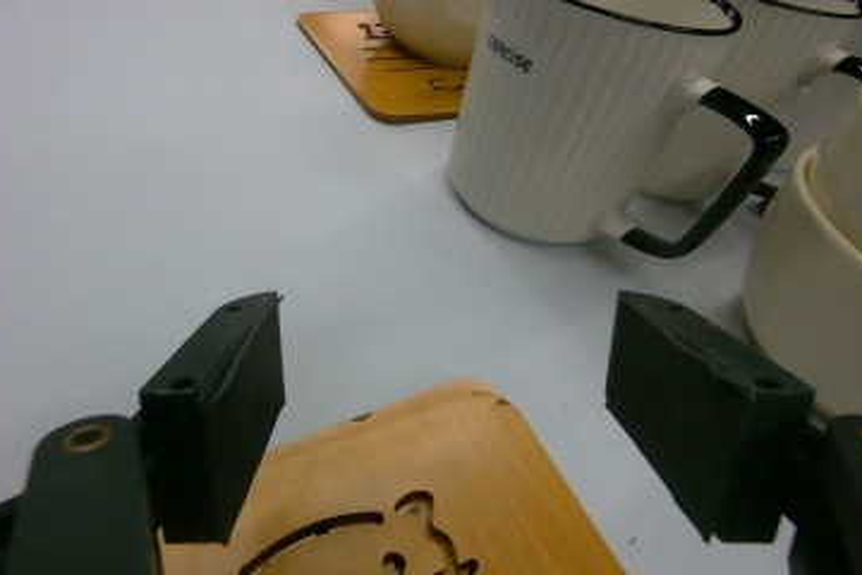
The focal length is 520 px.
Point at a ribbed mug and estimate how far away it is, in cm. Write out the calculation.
Position in the image: (595, 123)
Edge pixels: (458, 128), (779, 128)
Apparent size = 779 − 458 = 321 px
True size ≈ 11.3 cm
Distance = focal length × true size ÷ apparent size = 520 × 11.3 ÷ 321 = 18.3 cm
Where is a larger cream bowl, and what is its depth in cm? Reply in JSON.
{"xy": [844, 267], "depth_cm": 15.0}
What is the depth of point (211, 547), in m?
0.12
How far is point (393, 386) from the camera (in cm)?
16.9
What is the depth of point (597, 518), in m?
0.15
